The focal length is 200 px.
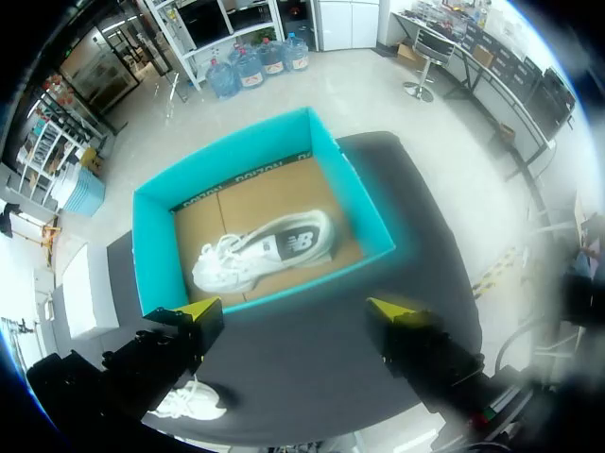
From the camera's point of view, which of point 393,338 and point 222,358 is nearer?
point 393,338

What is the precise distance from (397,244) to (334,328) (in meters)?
0.21

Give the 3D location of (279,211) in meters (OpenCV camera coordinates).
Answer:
(-0.037, -0.036, 0.425)

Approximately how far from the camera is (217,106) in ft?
5.52

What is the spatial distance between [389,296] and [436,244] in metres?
0.16

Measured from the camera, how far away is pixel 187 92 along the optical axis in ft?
6.25

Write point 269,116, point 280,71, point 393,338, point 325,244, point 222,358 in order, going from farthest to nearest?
point 280,71 → point 269,116 → point 222,358 → point 325,244 → point 393,338

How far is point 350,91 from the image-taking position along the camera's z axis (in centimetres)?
154.6

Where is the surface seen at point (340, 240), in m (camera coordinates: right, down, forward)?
(0.086, 0.022, 0.387)

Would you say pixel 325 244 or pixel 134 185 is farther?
pixel 134 185

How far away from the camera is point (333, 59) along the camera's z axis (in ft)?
5.75

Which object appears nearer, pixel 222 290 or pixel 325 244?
pixel 325 244

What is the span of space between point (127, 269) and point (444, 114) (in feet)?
8.49

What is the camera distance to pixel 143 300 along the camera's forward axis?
0.824 ft

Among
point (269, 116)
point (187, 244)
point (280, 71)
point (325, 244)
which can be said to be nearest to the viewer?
point (325, 244)

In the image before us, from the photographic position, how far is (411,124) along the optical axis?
1366mm

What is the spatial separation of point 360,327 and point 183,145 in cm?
200.1

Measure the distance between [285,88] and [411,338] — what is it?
214.6 cm

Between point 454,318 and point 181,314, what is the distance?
0.50 meters

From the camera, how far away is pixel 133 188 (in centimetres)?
155.6

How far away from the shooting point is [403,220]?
390mm

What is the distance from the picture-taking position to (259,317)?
0.37 metres

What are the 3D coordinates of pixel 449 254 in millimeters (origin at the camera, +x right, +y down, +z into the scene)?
(347, 58, 354)
